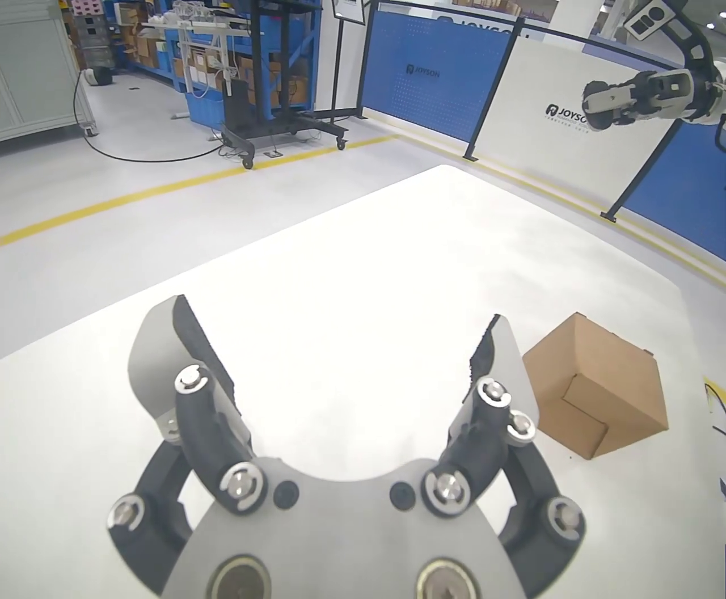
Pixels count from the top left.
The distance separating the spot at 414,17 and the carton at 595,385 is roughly 3.7 metres.
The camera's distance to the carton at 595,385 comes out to 0.2 metres.
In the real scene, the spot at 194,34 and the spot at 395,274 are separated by 3.1 metres, point to point.
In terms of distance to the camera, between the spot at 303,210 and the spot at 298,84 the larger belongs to the spot at 298,84.
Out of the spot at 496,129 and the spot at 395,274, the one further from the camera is the spot at 496,129.
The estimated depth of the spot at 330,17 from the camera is 2.4 metres.
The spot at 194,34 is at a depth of 2.1 metres.
